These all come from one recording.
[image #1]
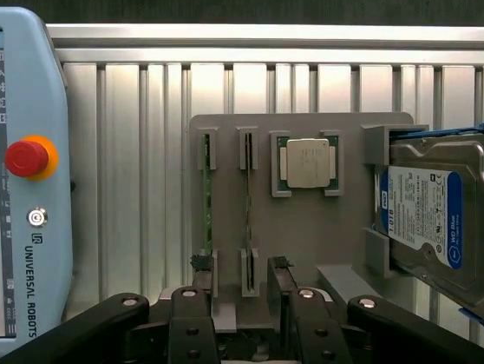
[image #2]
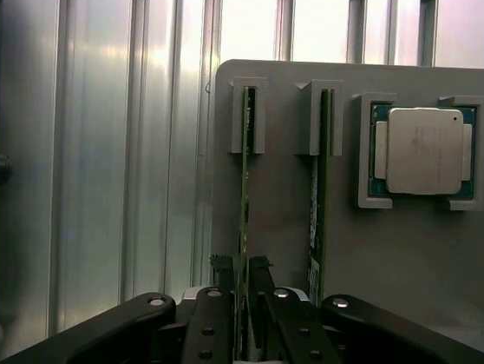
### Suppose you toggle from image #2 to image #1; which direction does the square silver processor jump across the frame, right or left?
left

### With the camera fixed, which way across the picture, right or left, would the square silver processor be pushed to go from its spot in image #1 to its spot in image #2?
right

